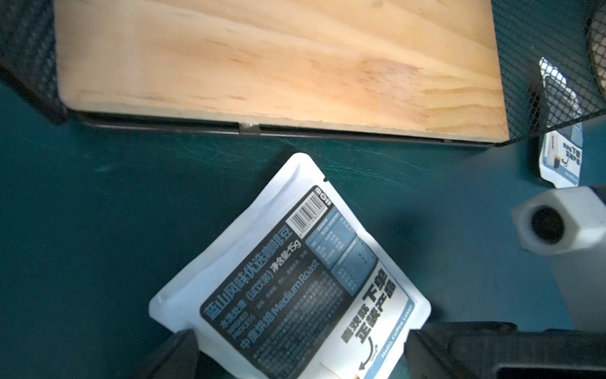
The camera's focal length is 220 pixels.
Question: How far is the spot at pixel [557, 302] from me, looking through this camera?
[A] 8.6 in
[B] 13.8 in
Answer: A

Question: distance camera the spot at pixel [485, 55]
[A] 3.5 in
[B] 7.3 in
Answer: B

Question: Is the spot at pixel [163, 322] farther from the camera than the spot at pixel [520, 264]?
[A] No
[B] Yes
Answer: A

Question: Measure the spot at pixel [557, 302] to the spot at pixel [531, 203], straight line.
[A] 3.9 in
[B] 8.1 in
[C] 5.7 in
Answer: B

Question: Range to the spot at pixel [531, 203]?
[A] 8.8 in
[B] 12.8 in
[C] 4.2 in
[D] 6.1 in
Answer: C

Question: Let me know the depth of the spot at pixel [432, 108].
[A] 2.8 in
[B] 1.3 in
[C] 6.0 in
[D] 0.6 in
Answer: C

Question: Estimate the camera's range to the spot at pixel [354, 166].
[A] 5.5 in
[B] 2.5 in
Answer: A

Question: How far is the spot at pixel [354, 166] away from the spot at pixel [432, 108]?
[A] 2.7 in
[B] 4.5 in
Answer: A

